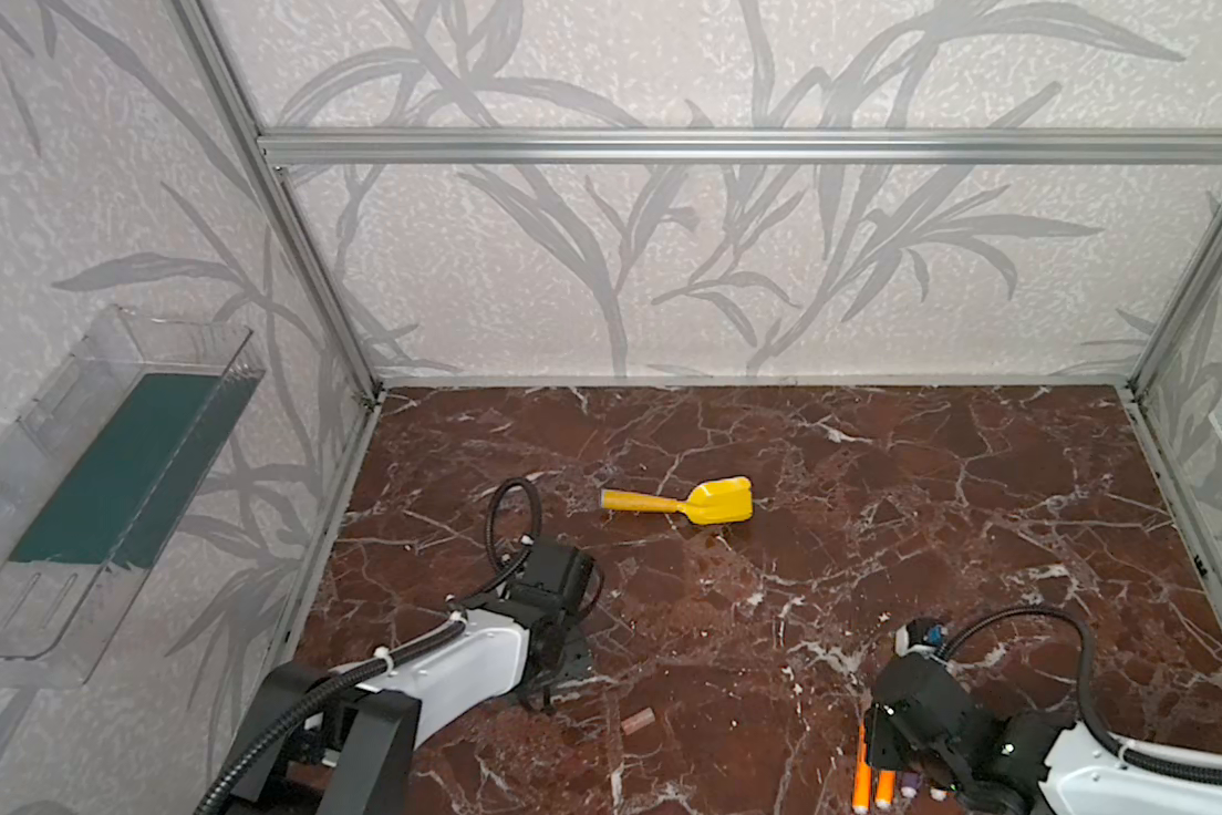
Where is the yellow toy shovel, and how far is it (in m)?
(720, 499), 1.102 m
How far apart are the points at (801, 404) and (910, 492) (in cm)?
21.5
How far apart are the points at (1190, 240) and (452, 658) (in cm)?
106.6
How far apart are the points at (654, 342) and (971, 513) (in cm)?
51.9
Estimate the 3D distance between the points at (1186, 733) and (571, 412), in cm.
88.0
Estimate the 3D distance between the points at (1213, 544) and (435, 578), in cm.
103.5
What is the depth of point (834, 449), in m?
1.16
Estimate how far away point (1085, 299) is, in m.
1.18
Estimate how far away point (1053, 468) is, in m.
1.15
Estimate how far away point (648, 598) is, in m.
1.01
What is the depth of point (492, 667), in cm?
62.4
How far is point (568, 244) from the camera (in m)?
1.09
